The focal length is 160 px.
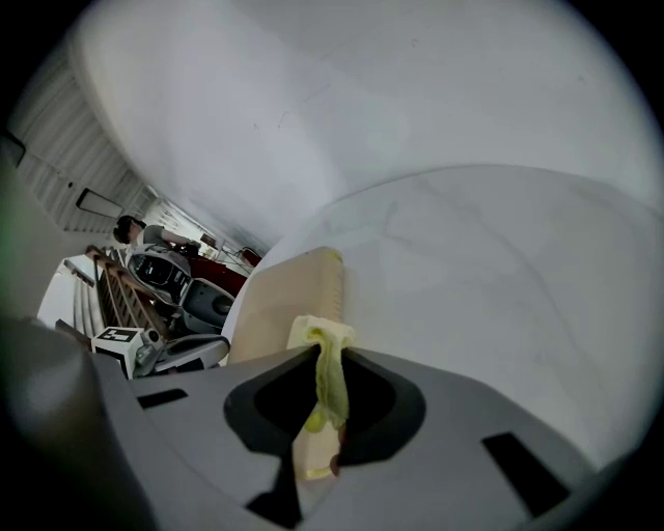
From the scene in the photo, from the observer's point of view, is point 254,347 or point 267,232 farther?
point 267,232

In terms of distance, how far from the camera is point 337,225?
258mm

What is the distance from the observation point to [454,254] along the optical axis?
129 millimetres

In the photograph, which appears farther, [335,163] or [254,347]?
[335,163]

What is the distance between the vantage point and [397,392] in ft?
0.166

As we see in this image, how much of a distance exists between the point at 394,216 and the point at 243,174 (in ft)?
1.666

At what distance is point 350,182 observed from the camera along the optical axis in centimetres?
30.2

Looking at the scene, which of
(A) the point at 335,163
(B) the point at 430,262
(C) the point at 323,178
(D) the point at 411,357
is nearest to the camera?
(D) the point at 411,357

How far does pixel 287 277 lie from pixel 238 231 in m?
1.348

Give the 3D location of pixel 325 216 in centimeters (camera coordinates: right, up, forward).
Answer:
(-1.3, 10.2, 29.9)

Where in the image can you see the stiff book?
[282,307]

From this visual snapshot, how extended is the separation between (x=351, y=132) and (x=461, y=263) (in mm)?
245

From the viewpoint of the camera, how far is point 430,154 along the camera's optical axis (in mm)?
176

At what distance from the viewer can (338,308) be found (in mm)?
151

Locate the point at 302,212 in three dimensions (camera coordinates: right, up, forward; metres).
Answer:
(-0.098, 0.188, 0.504)

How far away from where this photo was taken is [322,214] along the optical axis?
1.012ft

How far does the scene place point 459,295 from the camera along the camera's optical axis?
0.371 ft

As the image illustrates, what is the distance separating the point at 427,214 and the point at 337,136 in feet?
0.644
